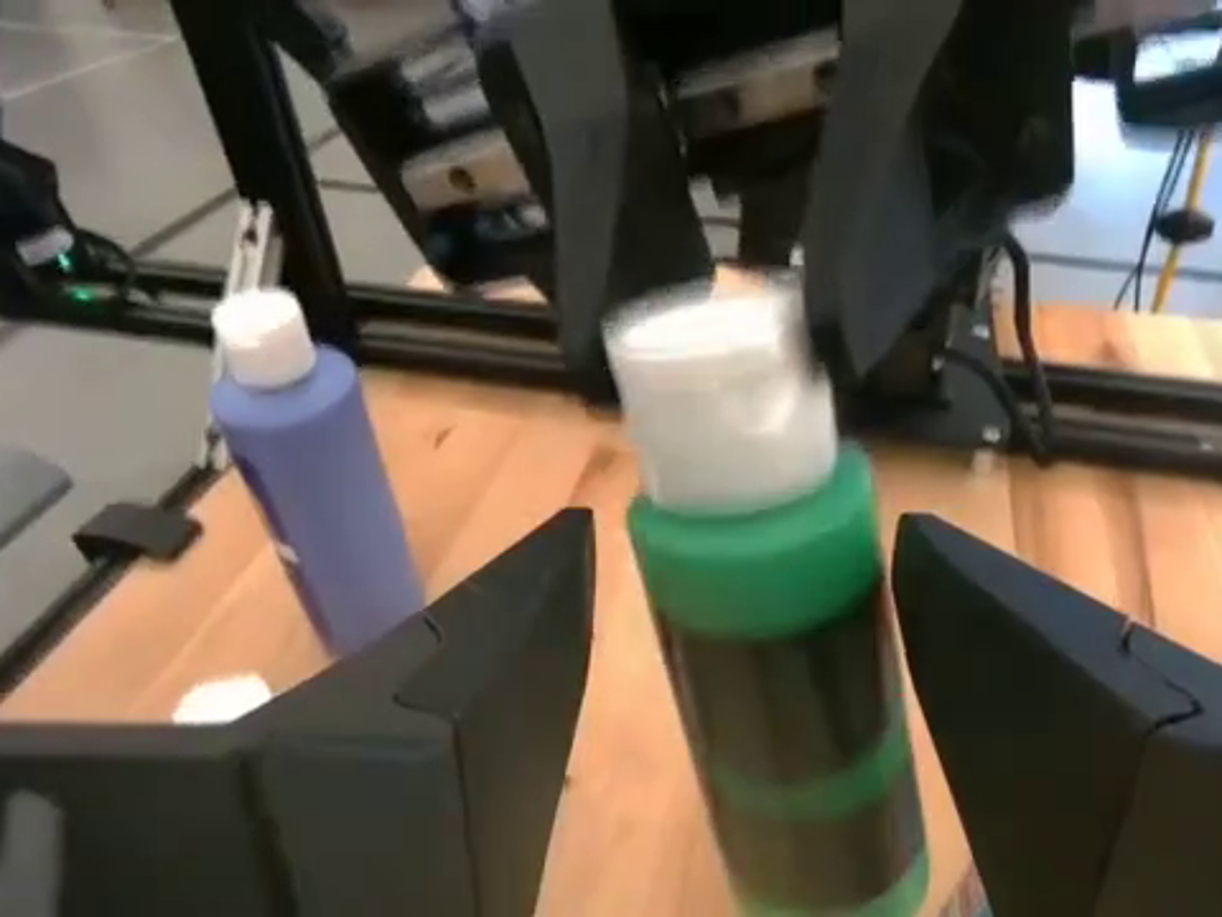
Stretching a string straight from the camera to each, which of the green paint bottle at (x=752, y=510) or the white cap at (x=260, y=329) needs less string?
the green paint bottle

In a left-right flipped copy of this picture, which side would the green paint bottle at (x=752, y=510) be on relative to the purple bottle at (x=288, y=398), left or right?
left

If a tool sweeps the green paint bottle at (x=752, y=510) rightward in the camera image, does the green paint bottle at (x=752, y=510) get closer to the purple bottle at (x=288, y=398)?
no

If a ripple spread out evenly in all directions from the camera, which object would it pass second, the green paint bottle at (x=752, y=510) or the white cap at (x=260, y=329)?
the white cap

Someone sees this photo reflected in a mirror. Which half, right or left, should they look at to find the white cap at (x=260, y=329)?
right

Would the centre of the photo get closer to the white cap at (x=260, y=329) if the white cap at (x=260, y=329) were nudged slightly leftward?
no

